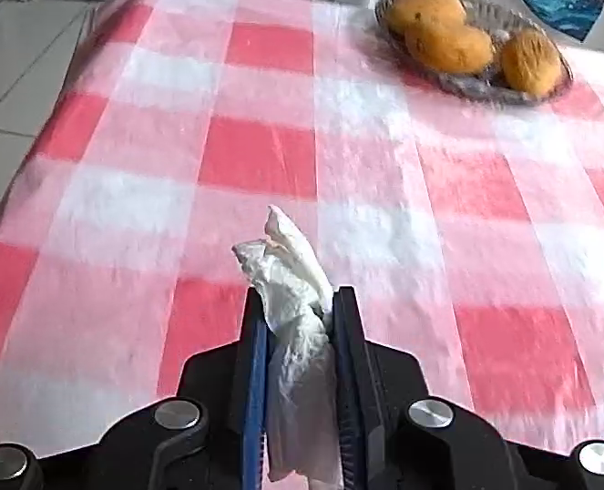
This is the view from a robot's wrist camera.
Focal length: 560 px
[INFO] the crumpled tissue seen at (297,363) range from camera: 10.6cm.
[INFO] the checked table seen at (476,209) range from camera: 27.5cm.
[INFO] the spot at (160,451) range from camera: 7.3cm.
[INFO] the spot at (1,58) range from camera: 105.3cm.
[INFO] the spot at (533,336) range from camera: 22.3cm.
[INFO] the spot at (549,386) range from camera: 20.6cm.
